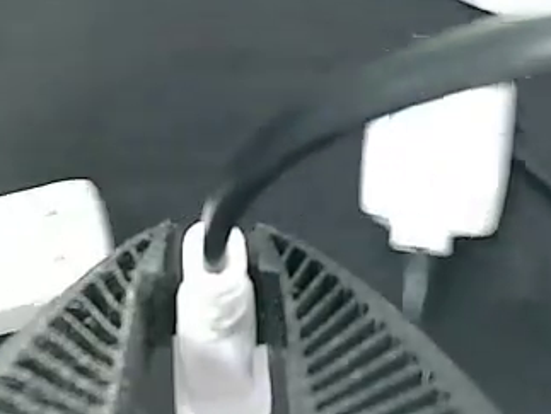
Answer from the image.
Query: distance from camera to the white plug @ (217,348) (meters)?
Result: 0.121 m
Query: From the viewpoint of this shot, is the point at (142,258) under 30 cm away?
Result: yes
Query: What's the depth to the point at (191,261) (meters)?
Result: 0.119 m
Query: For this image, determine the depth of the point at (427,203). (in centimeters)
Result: 19.5 cm
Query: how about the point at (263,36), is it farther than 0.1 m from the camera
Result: yes
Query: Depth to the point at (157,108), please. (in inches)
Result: 8.9 in
